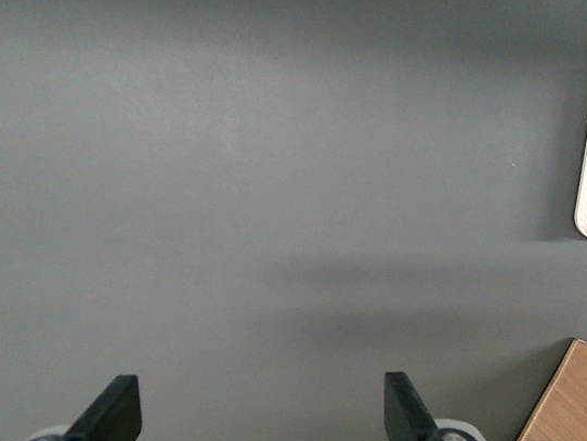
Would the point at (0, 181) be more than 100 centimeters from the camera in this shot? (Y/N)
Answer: N.
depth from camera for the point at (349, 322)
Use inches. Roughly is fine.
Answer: That's 23 inches.
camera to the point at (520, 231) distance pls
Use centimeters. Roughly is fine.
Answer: Depth: 57 centimeters.
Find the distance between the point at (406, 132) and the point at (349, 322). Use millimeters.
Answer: About 270 millimeters.
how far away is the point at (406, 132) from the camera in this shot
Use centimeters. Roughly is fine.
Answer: It's roughly 55 centimeters from the lens.
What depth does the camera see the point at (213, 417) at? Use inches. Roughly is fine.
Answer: 24 inches, roughly.
